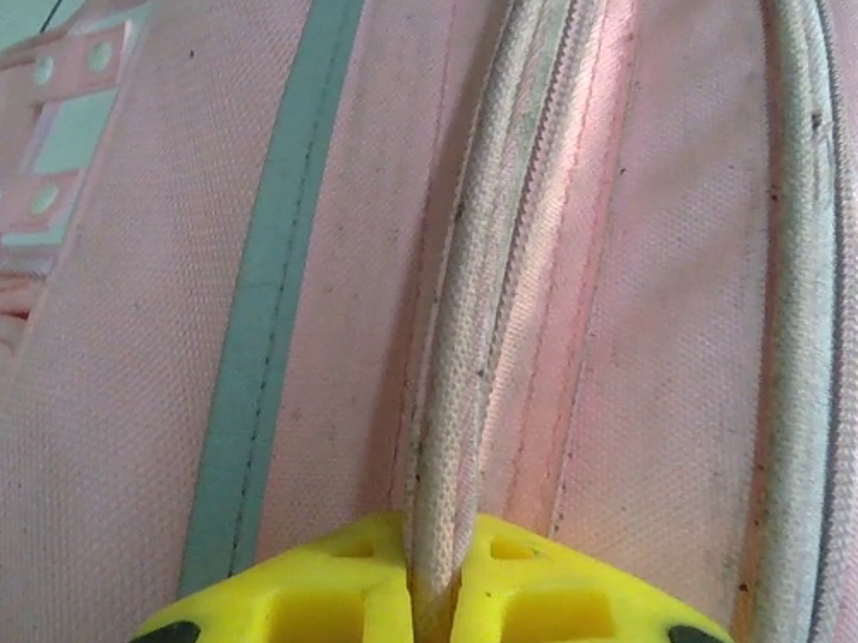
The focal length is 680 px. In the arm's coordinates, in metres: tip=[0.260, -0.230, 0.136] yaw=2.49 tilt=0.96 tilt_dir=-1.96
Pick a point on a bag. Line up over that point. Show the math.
Bag: at (203, 302)
Spot straight below the gripper: (442, 563)
Gap right in the picture ~ -0.047 m
Gap up in the picture ~ 0.051 m
Picture right, in the arm's axes = (cos(yaw), sin(yaw)) = (cos(2.49), sin(2.49)) = (-0.795, 0.606)
Picture up, in the arm's axes = (-sin(yaw), cos(yaw)) = (-0.606, -0.795)
Move = gap right * picture right + gap up * picture up = -0.047 * (-0.795, 0.606) + 0.051 * (-0.606, -0.795) = (0.006, -0.069) m
Target = tip + move = (0.260, -0.230) + (0.006, -0.069) = (0.266, -0.299) m
Distance to move = sqrt(0.006**2 + (-0.069)**2) = 0.069 m
Lined up already (within 0.02 m)? 0.069 >= 0.02, so no
